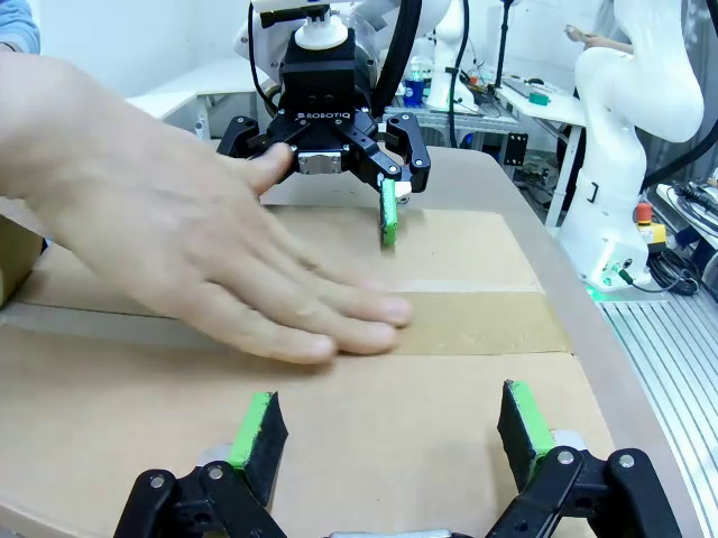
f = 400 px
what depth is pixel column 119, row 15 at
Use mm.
The depth is 1444 mm.
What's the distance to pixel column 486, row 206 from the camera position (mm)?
About 544 mm from the camera.
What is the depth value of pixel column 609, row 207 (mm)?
568 mm or so.
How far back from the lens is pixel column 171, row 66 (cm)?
220.7 cm or so.
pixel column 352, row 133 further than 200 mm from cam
Yes.
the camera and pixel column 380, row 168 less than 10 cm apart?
No.
